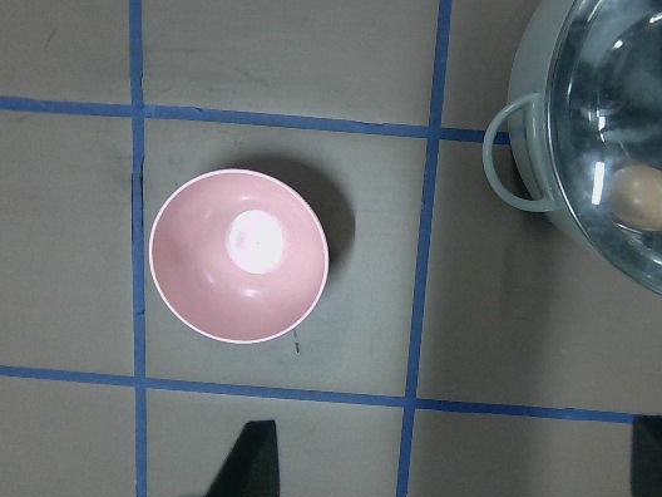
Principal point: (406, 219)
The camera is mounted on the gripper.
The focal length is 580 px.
Question: If the camera's axes are x right, y down, z forward, what are the coordinates of the egg relative to the camera, in millimeters?
Answer: 167, -13, 401

